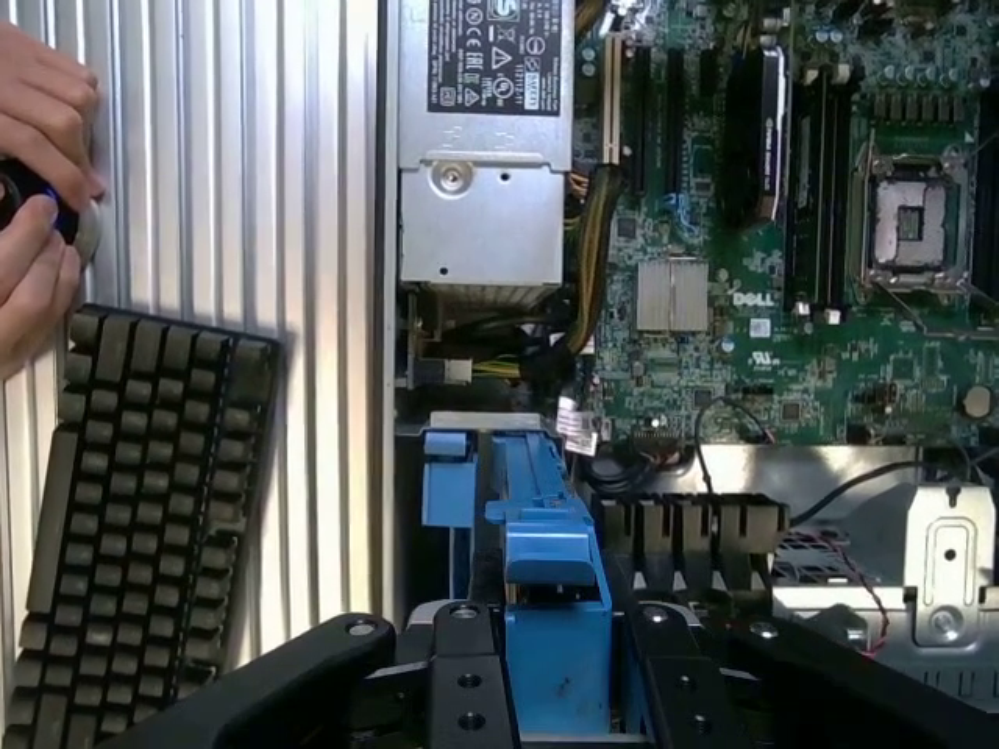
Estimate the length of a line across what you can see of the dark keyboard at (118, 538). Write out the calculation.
Actual size ≈ 12.0 cm
Edge pixels: (39, 525), (238, 558)
Apparent size = sqrt((238 - 39)^2 + (558 - 525)^2) = 202 px
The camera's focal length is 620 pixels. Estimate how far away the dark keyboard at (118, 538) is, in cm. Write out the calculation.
Depth = focal length * actual size / apparent size = 620 * 12.0 / 202 = 36.8 cm
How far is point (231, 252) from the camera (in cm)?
40.2
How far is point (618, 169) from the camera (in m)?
0.309
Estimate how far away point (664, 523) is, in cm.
32.2
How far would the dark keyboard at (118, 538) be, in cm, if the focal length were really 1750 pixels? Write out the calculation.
Depth = focal length * actual size / apparent size = 1750 * 12.0 / 202 = 104.0 cm
